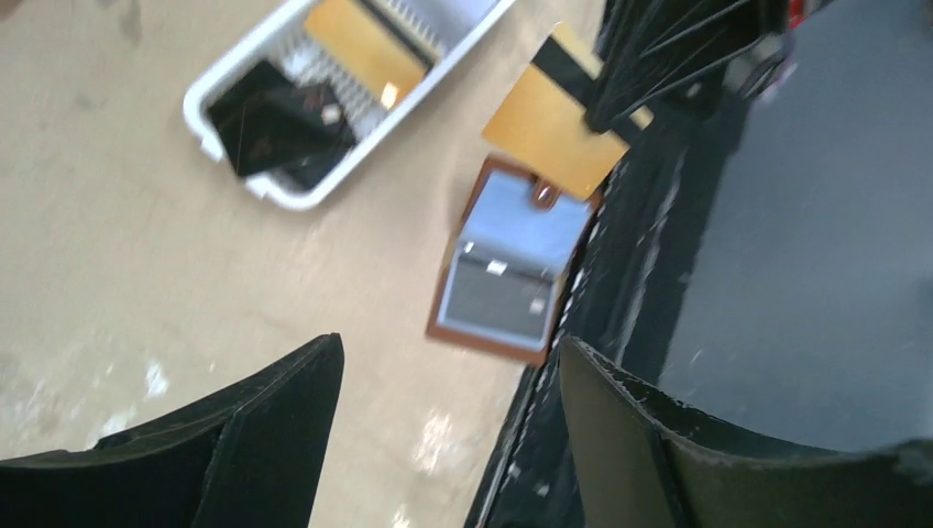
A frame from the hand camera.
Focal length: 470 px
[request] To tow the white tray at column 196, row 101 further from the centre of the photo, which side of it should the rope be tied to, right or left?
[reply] Left.
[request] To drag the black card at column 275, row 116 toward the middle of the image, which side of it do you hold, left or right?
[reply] Right.
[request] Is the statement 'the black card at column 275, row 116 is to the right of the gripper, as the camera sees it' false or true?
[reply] False.
